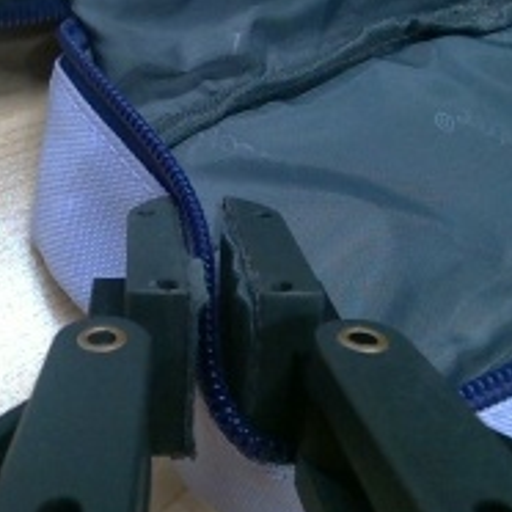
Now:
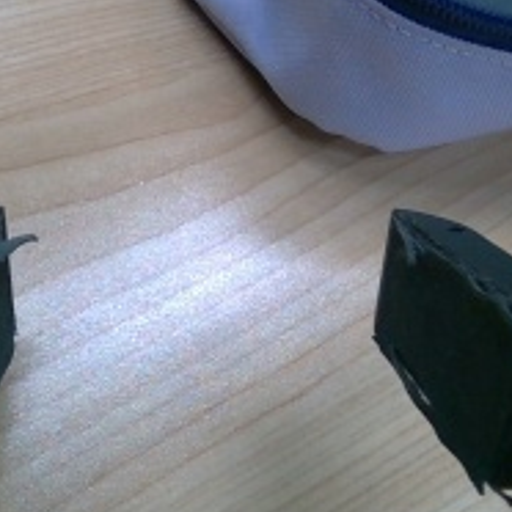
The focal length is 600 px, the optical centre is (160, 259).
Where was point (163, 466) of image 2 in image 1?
out of view
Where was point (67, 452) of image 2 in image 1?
out of view
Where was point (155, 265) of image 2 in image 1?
out of view
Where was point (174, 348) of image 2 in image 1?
out of view
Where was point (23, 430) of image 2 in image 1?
out of view
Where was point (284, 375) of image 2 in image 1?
out of view
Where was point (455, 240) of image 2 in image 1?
on the gripper
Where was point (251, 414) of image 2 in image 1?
out of view
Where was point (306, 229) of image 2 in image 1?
out of view
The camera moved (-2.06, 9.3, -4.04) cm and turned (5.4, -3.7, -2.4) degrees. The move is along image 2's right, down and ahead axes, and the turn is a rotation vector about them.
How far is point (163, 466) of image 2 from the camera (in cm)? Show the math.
Match in image 1: out of view, so can't triangulate
Depth by eye ≈ 11.0 cm
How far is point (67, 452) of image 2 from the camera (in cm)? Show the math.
Match in image 1: out of view, so can't triangulate
Depth by eye ≈ 10.8 cm
